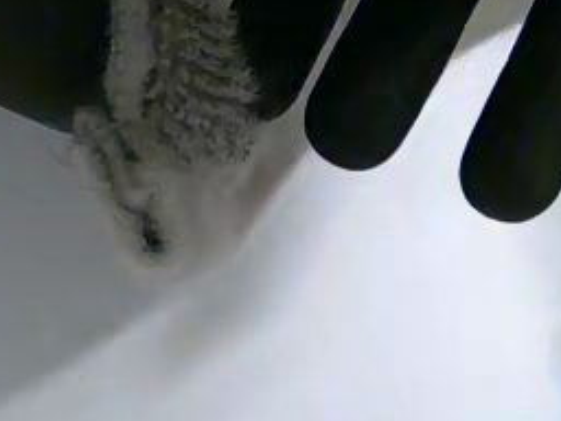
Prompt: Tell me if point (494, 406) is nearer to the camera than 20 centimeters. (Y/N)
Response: N

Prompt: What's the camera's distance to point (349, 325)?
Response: 24.8 centimeters

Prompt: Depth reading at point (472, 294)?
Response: 28.9 centimeters

